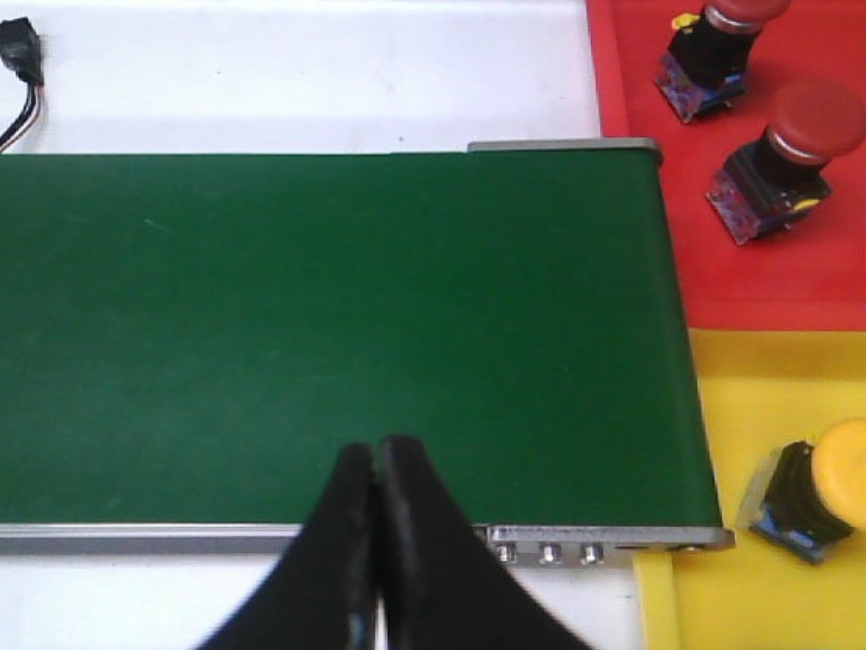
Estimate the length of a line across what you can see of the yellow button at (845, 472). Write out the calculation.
Real size ≈ 3.3 cm
Endpoints: (845, 422), (845, 522)
Apparent size = 522 − 422 = 100 px
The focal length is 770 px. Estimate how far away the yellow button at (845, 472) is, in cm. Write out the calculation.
Distance from the camera = focal length × real size / apparent size = 770 × 3.3 / 100 = 25.4 cm
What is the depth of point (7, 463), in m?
0.268
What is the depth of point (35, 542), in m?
0.273
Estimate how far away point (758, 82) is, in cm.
41.7
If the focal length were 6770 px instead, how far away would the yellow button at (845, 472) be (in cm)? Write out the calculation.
Distance from the camera = focal length × real size / apparent size = 6770 × 3.3 / 100 = 223.4 cm
